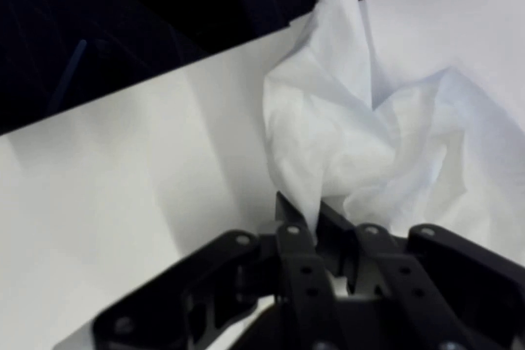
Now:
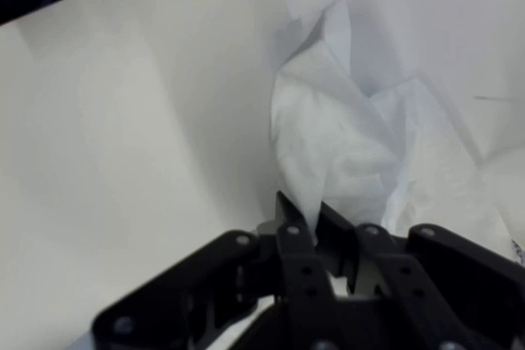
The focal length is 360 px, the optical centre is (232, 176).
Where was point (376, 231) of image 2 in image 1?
on the gripper
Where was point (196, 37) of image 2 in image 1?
[189, 154]
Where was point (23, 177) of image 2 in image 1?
[6, 290]
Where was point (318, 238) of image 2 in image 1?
on the gripper
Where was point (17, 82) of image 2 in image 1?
[5, 193]
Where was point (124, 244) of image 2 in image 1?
out of view
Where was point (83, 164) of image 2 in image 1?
[68, 279]
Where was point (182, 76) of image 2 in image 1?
[174, 192]
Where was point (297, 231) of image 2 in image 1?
on the gripper
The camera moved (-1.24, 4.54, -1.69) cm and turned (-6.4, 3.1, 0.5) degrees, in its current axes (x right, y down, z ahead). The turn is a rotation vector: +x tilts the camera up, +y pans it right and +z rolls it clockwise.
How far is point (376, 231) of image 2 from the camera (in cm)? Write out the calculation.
Same point in image 1: it moves with the camera, so can't triangulate
Depth ≈ 12.1 cm
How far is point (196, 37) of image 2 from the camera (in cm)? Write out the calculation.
Same point in image 1: (189, 154)
Lens distortion: small
Without the rotation = (189, 154) rotated by (6.4, -3.1, -0.5) degrees = (168, 113)
Disparity in y = 113 − 37 = 76 px
Pixels from centre = 113 − 176 = -63 px
Depth = (focal length × move down − pixels from centre × move ahead) ÷ disparity = (360 × 4.54 − (-63) × (-1.69)) ÷ 76 = (1634.4 − 106.47) ÷ 76 = 1527.93 ÷ 76 = 20.1 cm
